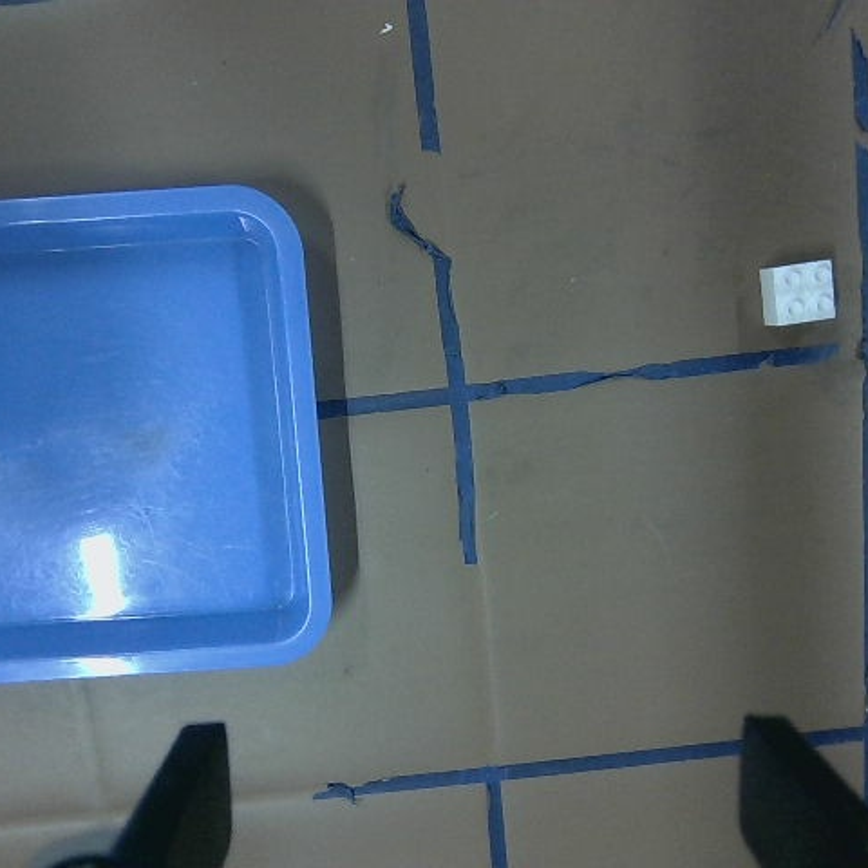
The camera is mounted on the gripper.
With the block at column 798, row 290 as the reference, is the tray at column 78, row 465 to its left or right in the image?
left
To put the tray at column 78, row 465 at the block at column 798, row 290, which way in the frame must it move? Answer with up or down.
up
